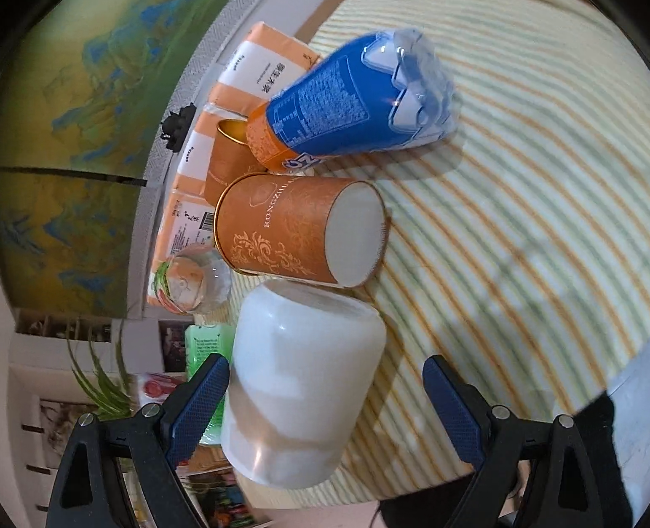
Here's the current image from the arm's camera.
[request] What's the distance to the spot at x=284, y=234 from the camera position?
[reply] 0.118 meters.
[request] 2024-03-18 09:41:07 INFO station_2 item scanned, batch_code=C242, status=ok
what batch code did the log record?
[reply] C242
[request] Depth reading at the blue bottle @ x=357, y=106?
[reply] 0.098 meters.
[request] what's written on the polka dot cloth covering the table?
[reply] the cloth isn't polka dot, it has stripes.
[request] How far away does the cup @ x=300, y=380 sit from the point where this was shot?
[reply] 0.096 meters.
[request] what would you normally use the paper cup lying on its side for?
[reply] holding drinks
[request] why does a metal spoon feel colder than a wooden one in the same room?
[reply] metal conducts heat away from your hand faster than wood does.
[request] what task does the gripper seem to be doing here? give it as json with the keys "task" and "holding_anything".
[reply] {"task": "reaching toward items on a table", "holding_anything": false}
